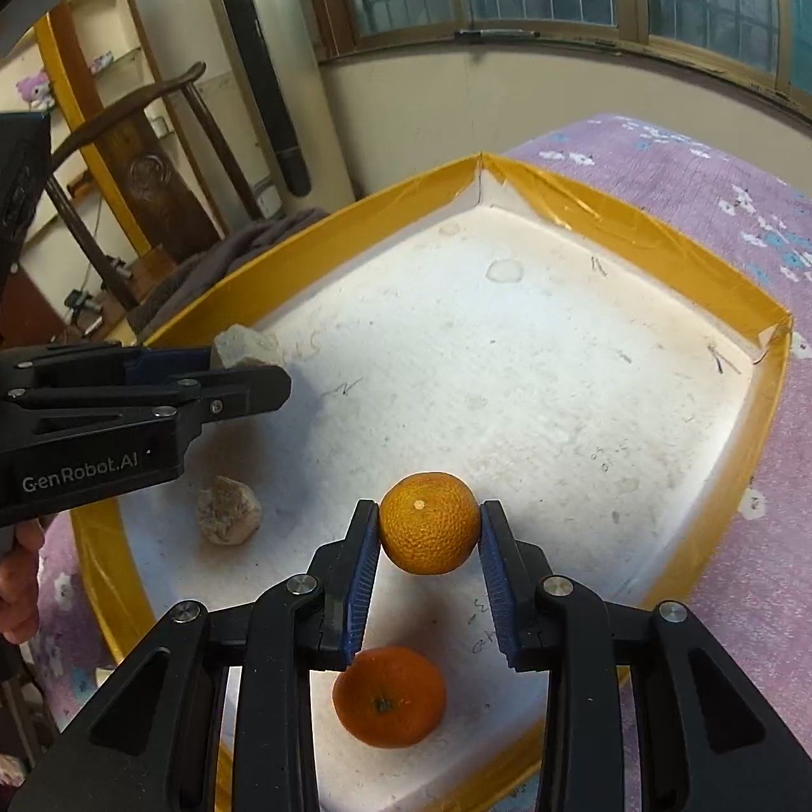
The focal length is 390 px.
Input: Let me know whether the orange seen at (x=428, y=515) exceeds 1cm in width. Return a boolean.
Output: True
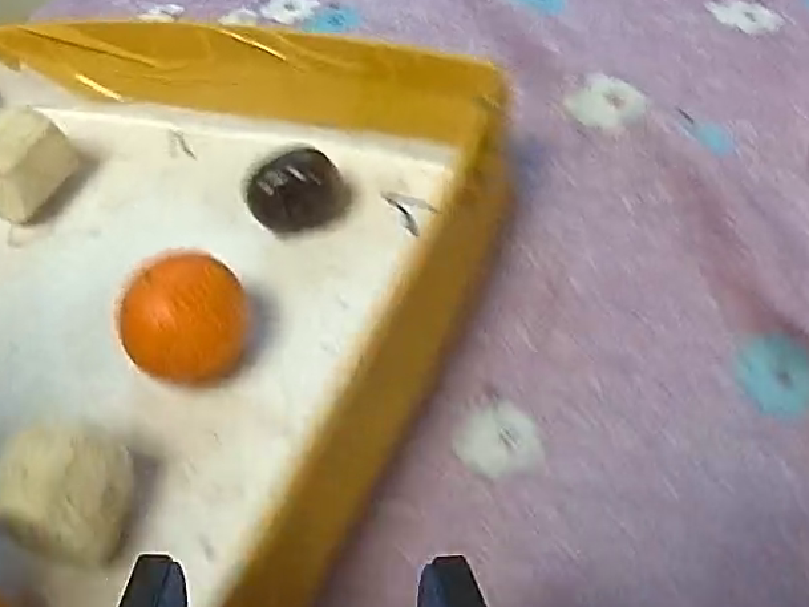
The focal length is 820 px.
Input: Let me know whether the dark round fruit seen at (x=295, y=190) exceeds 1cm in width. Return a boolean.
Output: True
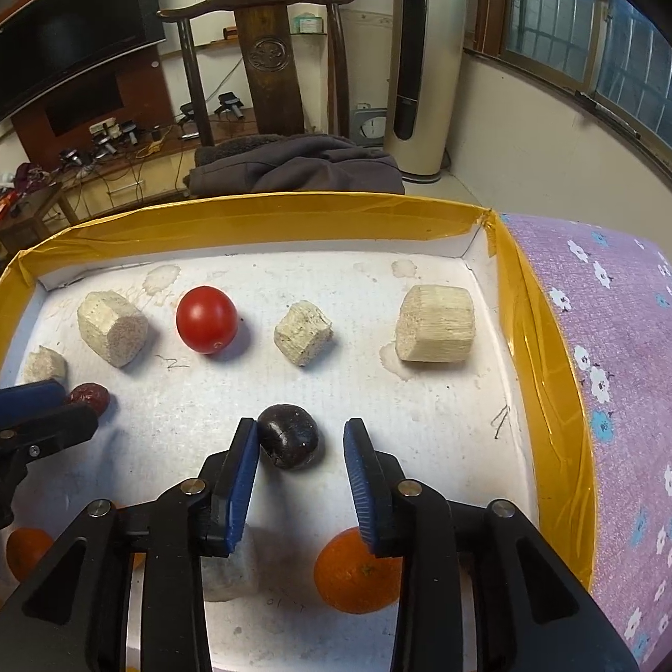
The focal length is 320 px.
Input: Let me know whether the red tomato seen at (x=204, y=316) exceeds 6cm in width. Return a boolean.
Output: False
